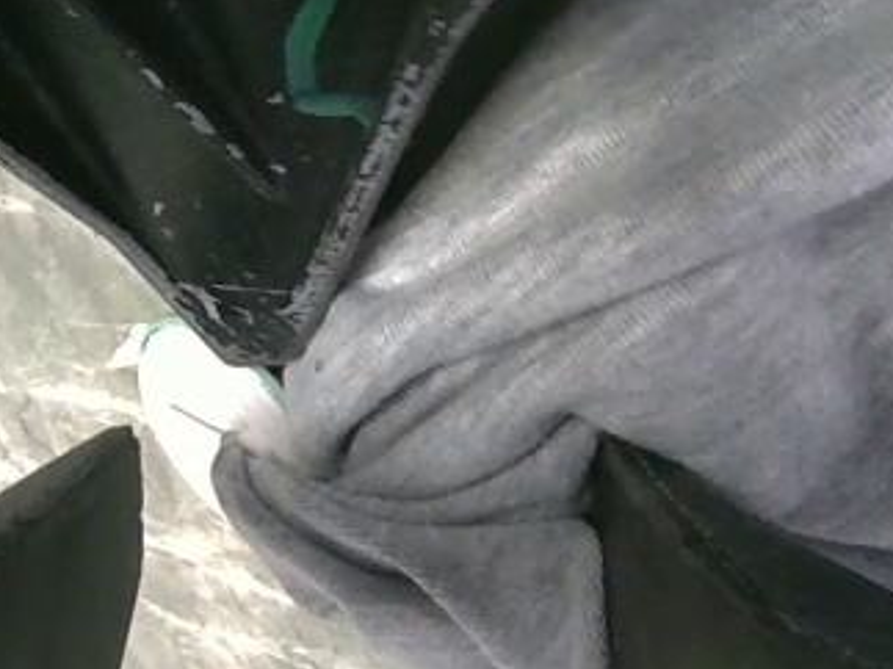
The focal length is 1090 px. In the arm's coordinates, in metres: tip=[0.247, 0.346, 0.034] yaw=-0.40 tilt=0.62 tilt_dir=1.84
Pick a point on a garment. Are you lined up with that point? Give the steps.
Garment: at (863, 205)
Where the gripper would land, going straight down: (369, 446)
Offset right in the image ≈ 0.058 m
Offset up in the image ≈ 0.038 m
Image right, in the arm's axes = (cos(yaw), sin(yaw)) = (cos(-0.40), sin(-0.40)) = (0.921, -0.389)
Image up, in the arm's axes = (-sin(yaw), cos(yaw)) = (0.389, 0.921)
Move = offset right · image right + offset up · image up = 0.058 · (0.921, -0.389) + 0.038 · (0.389, 0.921) = (0.068, 0.012) m
New position = tip + move = (0.247, 0.346) + (0.068, 0.012) = (0.315, 0.358) m
Distance to move = √(0.068² + 0.012²) = 0.069 m
Lined up (within 0.02 m)? 0.069 ≥ 0.02, so no
